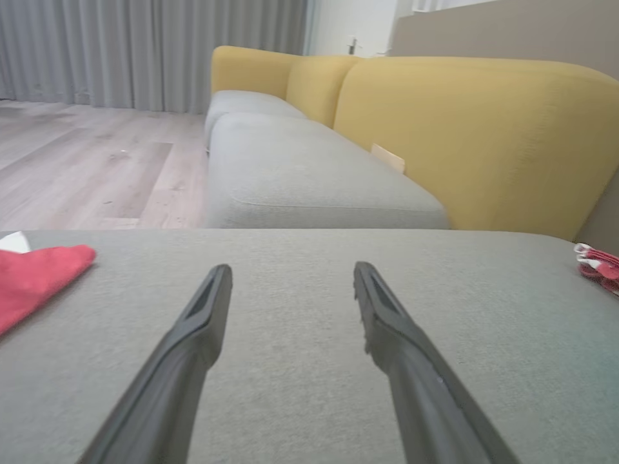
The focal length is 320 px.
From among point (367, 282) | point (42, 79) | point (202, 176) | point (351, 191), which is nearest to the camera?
point (367, 282)

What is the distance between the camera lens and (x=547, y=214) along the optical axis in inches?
29.27

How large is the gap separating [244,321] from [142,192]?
138.4cm

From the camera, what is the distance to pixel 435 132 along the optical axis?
917 mm

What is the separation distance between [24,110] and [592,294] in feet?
12.602

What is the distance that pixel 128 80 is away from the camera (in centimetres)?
317.8

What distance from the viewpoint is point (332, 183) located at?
2.429 ft

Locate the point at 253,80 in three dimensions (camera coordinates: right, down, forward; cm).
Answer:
(-47.9, -128.7, 268.4)

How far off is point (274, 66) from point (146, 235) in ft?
8.756

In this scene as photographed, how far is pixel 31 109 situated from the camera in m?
2.668

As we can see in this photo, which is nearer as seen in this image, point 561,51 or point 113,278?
point 113,278

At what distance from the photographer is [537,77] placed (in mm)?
673

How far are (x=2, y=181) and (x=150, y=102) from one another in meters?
2.368

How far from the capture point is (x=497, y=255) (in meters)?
0.471

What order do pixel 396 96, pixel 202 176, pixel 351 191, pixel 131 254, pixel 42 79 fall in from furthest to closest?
pixel 42 79 > pixel 202 176 > pixel 396 96 > pixel 351 191 > pixel 131 254

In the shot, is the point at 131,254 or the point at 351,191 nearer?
the point at 131,254

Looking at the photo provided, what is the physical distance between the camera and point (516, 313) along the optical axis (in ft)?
1.113

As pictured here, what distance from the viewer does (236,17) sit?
10.539ft

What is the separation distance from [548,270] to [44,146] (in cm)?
244.8

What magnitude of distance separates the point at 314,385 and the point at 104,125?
296.2 cm

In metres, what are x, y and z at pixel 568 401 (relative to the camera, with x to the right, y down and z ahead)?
(0.208, 0.136, 0.248)

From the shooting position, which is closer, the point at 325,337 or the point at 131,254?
the point at 325,337

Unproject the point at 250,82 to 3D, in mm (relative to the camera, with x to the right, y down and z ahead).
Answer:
(-502, -1268, 2689)
